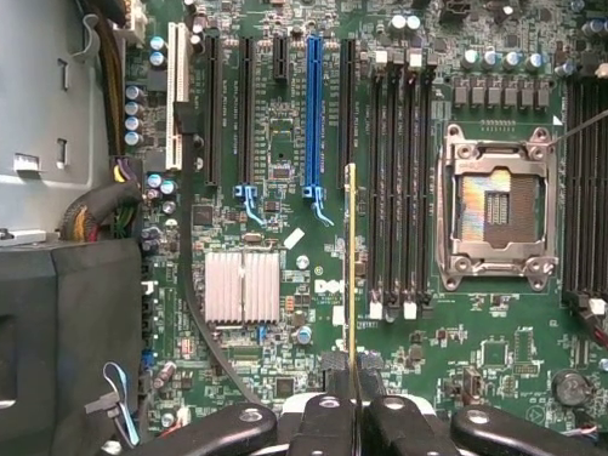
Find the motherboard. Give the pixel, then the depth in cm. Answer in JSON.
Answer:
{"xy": [295, 130], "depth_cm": 29.4}

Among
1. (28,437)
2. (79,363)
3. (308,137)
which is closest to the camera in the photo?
(28,437)

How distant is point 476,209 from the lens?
29.4cm

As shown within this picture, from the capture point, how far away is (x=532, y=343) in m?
0.300

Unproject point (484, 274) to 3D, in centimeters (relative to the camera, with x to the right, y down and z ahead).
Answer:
(11.2, 2.9, 29.3)

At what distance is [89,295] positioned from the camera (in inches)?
8.13

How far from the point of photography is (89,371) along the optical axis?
206 millimetres

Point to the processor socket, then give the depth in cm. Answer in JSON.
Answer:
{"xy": [496, 207], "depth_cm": 29.4}

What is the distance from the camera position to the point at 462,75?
0.962ft

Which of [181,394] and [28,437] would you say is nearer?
[28,437]

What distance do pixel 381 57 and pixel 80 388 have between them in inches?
8.98

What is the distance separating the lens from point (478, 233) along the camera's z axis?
294mm

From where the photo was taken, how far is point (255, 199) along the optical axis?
0.962ft

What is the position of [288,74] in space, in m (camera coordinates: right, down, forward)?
(-0.009, -0.092, 0.286)

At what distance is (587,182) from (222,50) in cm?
24.2

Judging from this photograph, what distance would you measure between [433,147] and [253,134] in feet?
0.368

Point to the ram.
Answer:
[352,274]

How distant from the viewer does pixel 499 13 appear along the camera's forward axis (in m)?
0.291

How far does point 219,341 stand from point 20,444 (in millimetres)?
134
